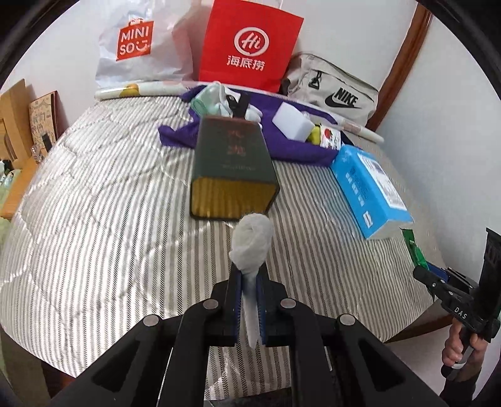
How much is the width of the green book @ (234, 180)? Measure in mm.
The physical width of the green book @ (234, 180) comes out to 74 mm.
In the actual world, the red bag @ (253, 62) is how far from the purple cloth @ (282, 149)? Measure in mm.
distance from the red bag @ (253, 62) to the purple cloth @ (282, 149) is roughly 313 mm
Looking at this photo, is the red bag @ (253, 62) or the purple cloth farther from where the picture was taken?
Looking at the red bag @ (253, 62) and the purple cloth, the one further back is the red bag.
